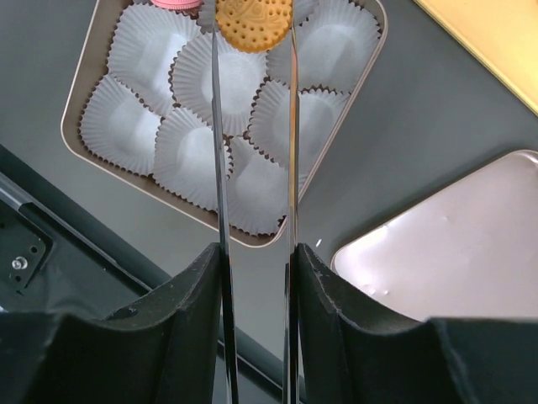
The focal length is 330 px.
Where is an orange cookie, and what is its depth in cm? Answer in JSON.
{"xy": [253, 25], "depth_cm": 19.6}
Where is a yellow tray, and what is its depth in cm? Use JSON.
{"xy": [498, 29], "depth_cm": 23.5}
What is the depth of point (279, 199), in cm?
26.9
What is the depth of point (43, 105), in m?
0.301
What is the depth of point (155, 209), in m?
0.308
